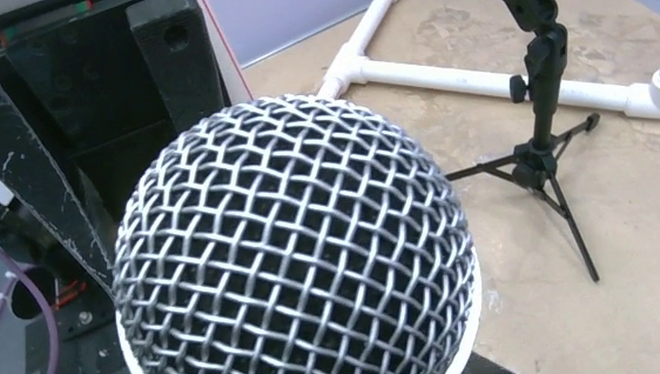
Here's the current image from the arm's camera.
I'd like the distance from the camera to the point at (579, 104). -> 56.3 centimeters.
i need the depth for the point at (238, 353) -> 6.6 centimeters.
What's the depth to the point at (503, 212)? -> 51.6 centimeters.
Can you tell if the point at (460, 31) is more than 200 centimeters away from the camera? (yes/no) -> No.
